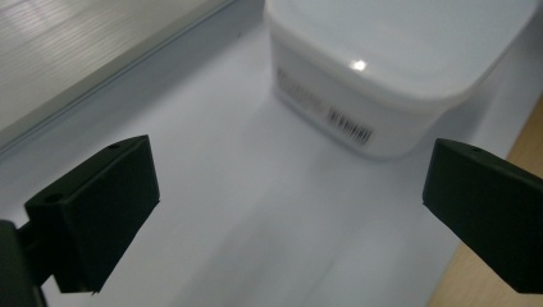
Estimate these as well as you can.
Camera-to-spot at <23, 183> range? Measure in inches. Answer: 6.5 in
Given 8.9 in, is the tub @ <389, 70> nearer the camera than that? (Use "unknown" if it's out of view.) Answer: yes
